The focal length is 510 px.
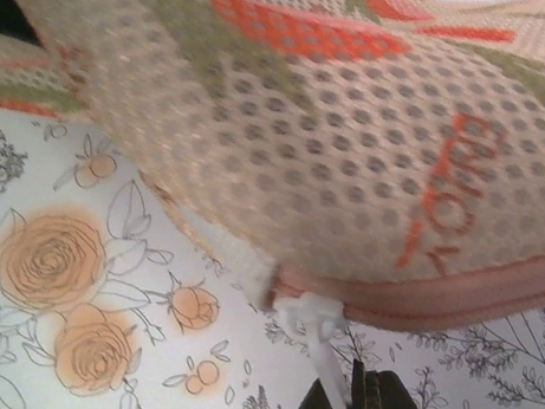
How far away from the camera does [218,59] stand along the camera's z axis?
0.072 meters

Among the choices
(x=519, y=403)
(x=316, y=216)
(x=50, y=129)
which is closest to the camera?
(x=316, y=216)

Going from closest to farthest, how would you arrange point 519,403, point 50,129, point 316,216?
point 316,216, point 519,403, point 50,129

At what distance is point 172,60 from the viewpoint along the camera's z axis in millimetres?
73

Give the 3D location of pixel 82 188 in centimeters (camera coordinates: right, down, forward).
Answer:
(-7.7, -0.6, 22.3)

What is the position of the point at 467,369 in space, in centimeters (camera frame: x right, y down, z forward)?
(8.2, 7.0, 20.2)

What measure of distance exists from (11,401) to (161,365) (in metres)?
0.051

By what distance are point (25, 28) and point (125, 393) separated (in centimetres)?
14.2

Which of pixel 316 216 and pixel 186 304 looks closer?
pixel 316 216

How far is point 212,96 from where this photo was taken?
70 mm

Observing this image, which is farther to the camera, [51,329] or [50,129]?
[50,129]

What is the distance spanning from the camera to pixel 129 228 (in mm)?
218

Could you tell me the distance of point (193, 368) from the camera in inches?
7.82

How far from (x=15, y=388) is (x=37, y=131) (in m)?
0.103

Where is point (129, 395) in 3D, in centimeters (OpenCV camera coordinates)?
(-5.2, 7.1, 19.4)

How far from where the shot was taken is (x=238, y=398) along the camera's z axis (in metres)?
0.195

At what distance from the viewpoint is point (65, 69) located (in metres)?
0.079

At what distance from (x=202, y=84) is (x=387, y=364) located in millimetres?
164

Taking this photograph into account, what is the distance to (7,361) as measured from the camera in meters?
0.197

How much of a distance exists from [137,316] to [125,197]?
5.0 cm

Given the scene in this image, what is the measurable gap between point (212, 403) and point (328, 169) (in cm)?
15.3

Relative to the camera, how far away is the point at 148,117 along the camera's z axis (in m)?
0.073
